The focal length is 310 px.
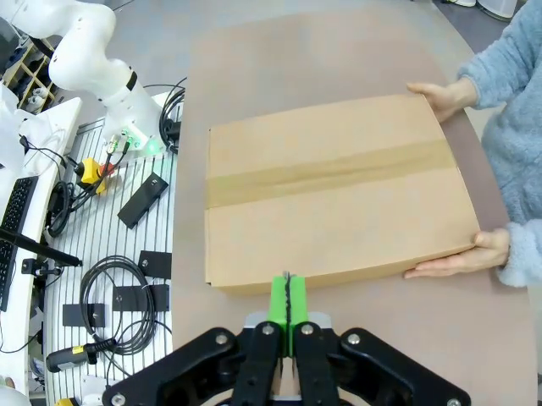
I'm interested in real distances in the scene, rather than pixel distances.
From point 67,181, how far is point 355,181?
0.881m

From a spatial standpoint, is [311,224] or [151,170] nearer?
[311,224]

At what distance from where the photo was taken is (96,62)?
1.681ft

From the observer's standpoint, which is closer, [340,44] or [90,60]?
[90,60]

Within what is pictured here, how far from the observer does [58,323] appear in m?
0.634

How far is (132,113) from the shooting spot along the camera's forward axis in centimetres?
69.6

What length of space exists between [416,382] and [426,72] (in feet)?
2.200

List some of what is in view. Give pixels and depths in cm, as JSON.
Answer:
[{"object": "bench", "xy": [109, 254], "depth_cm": 69.0}, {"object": "closed brown cardboard box", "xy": [329, 187], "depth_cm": 38.1}]

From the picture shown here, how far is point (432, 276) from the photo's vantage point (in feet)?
1.337

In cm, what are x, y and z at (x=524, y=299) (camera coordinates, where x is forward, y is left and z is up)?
(35.5, -41.7, -14.7)

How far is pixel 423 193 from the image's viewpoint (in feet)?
1.162

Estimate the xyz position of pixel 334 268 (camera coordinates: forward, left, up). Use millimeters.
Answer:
(341, -73, -67)

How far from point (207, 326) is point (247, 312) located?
7.0cm

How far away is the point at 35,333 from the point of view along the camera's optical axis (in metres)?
0.628

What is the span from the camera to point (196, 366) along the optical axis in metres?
0.087

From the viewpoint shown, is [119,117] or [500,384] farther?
[119,117]

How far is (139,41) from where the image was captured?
2.348m

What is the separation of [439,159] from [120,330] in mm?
716
